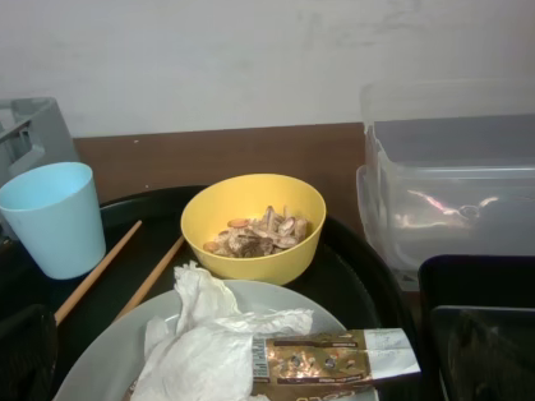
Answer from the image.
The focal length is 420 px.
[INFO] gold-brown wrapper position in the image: (324, 360)
